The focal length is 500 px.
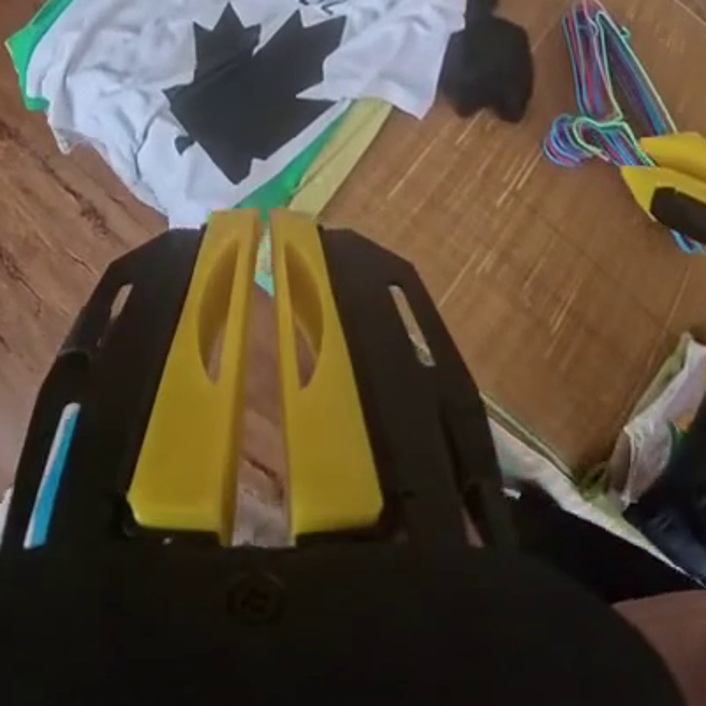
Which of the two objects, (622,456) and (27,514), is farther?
(622,456)

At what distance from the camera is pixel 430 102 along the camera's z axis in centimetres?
69.1

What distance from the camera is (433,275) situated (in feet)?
2.256

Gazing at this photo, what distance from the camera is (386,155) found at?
69.3cm

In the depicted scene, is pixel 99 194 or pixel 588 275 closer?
pixel 588 275

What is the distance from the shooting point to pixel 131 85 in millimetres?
582

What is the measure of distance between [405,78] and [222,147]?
296 millimetres

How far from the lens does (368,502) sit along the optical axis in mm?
72

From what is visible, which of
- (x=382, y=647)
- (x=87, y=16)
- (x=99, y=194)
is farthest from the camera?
(x=99, y=194)

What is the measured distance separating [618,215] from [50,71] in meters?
0.951

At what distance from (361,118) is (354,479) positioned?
0.682 m

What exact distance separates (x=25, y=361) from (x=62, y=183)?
492 mm

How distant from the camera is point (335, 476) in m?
0.074

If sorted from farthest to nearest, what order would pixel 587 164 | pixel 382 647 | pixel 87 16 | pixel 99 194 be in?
pixel 99 194 → pixel 587 164 → pixel 87 16 → pixel 382 647

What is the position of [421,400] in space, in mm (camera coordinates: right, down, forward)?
(11, 8, 83)

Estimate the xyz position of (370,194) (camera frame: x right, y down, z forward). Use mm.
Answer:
(28, -223, 686)

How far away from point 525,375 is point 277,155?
18.03 inches

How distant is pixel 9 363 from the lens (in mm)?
1101

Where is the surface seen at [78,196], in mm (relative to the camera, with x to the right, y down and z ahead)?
(-730, -388, 1141)

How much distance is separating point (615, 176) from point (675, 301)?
0.227 meters

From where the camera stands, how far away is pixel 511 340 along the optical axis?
2.284 ft

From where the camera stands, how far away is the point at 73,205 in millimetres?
1139

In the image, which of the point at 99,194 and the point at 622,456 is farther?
the point at 99,194
